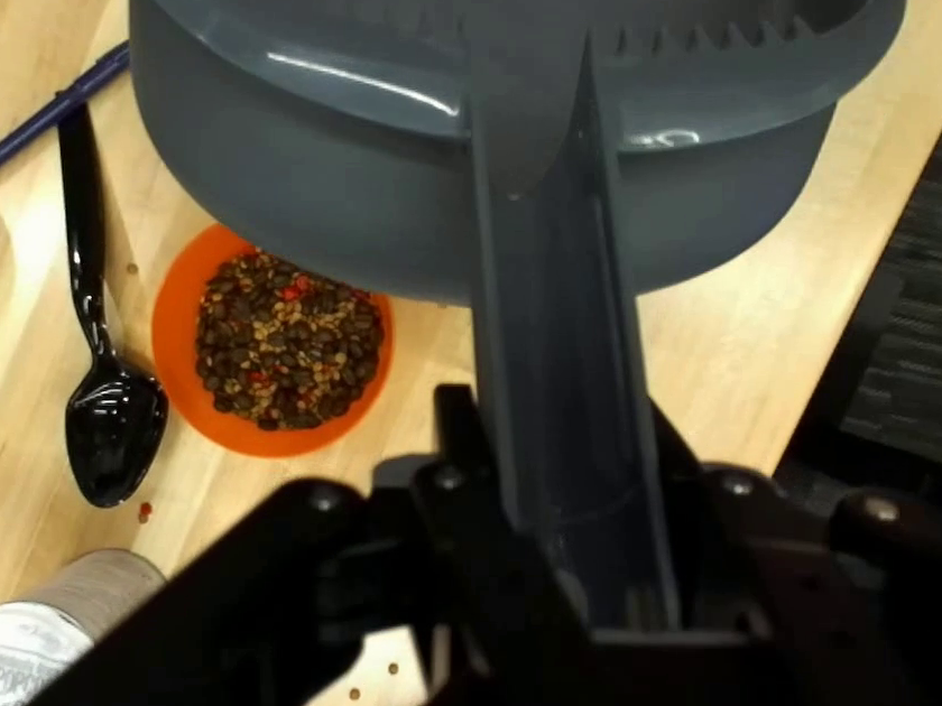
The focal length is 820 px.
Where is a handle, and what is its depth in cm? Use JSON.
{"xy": [77, 130], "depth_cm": 45.4}
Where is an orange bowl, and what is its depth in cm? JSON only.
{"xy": [257, 444], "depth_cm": 41.6}
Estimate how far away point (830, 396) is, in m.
1.35
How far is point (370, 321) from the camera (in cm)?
41.9
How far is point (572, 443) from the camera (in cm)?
14.3
